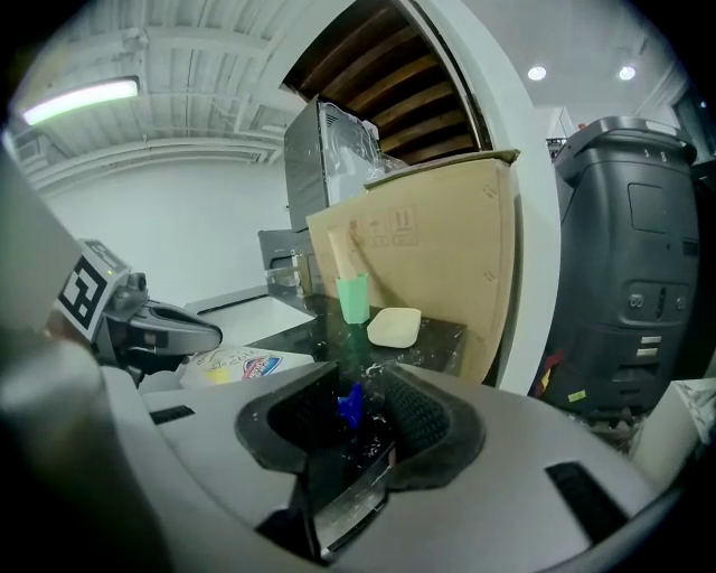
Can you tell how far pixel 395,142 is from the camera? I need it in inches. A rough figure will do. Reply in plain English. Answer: The depth of pixel 395,142 is 60 inches.
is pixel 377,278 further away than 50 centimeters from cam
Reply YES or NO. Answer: NO
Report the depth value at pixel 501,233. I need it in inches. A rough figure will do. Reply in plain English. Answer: From where the picture was taken, pixel 501,233 is about 7 inches away.
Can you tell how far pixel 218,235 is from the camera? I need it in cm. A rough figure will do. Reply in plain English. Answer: Relative to the camera, pixel 218,235 sits at a depth of 186 centimeters.
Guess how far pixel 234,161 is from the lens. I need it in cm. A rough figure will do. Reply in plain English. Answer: Relative to the camera, pixel 234,161 sits at a depth of 188 centimeters.
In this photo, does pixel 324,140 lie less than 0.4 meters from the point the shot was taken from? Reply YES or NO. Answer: NO
